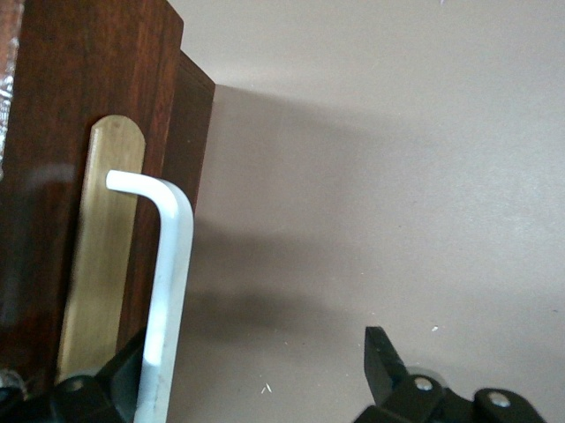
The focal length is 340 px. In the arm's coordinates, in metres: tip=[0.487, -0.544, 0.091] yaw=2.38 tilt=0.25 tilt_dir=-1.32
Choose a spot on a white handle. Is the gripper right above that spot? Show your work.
White handle: at (171, 202)
Going straight down, the gripper lands at: (300, 300)
Offset right in the picture ≈ -0.018 m
Offset up in the picture ≈ 0.065 m
Picture right, in the arm's axes = (cos(yaw), sin(yaw)) = (cos(2.38), sin(2.38)) = (-0.724, 0.690)
Picture up, in the arm's axes = (-sin(yaw), cos(yaw)) = (-0.690, -0.724)
Move = offset right × picture right + offset up × picture up = -0.018 × (-0.724, 0.690) + 0.065 × (-0.690, -0.724) = (-0.032, -0.059) m
Goal = tip + move = (0.487, -0.544) + (-0.032, -0.059) = (0.455, -0.603) m
Distance to move = √((-0.032)² + (-0.059)²) = 0.067 m
Lined up (within 0.02 m)? 0.067 ≥ 0.02, so no
